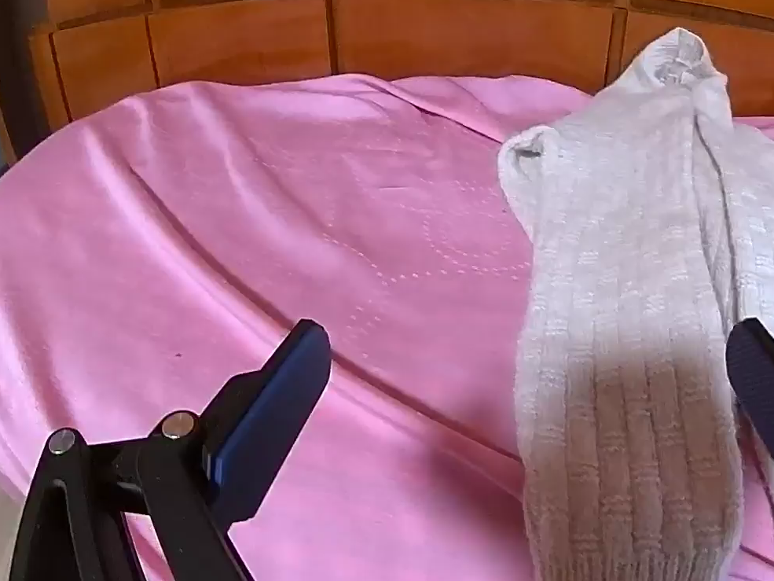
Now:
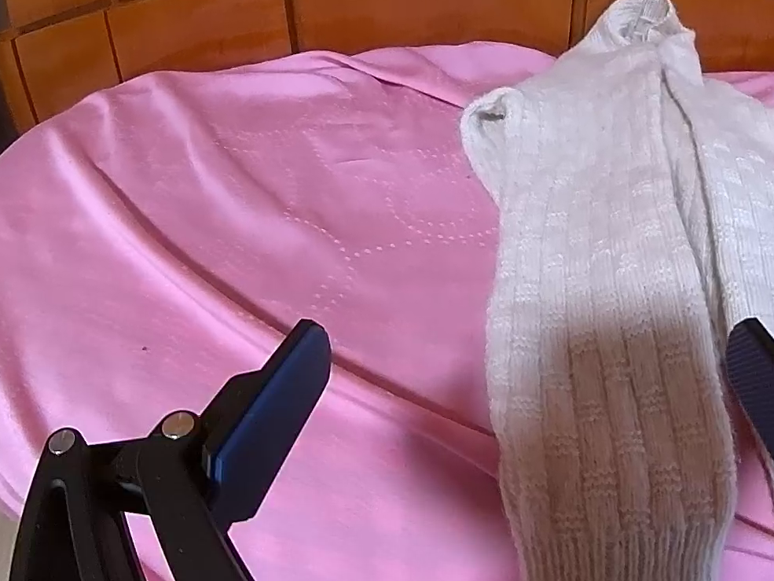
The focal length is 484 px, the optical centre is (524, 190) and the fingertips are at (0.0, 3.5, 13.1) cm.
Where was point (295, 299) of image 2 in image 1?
[330, 317]
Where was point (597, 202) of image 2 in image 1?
[628, 244]
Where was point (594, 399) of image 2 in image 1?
[615, 431]
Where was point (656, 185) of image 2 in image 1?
[685, 230]
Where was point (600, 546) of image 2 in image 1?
[613, 567]
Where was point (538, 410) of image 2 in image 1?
[563, 438]
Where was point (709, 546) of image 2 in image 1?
[715, 571]
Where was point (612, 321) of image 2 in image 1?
[637, 359]
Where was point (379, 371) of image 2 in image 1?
[410, 392]
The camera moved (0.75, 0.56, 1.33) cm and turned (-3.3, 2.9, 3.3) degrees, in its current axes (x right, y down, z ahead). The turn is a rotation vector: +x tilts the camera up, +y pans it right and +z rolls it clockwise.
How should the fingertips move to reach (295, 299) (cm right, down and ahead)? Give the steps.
In image 1: (330, 317)
Lens distortion: too large to triangulate
Depth by eye ≈ 25.7 cm
Right of the camera ≈ -13.5 cm
Down from the camera ≈ 6.4 cm
From the fingertips = (right, down, depth) − fingertips = (-13.5, 6.4, 25.7) − (0.0, 3.5, 13.1) = (-13.5, 2.9, 12.6) cm
Between the fingers? no
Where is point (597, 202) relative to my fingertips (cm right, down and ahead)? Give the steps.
In image 1: (628, 244)
Lens distortion: small
With the camera's turn undone = (628, 244) rotated by (3.3, -2.9, -3.3) degrees = (604, 210)
Shift in y = 210 − 202 = 8 px, too small to triangulate
Depth by eye ≈ 29.3 cm
Right of the camera = (x − centre x) × depth / focal length = (597 − 524) × 29.3 / 484 = 4.4 cm
Down from the camera = (y − centre y) × depth / focal length = (202 − 190) × 29.3 / 484 = 0.7 cm
From the fingertips = (right, down, depth) − fingertips = (4.4, 0.7, 29.3) − (0.0, 3.5, 13.1) = (4.4, -2.8, 16.2) cm
Between the fingers? no
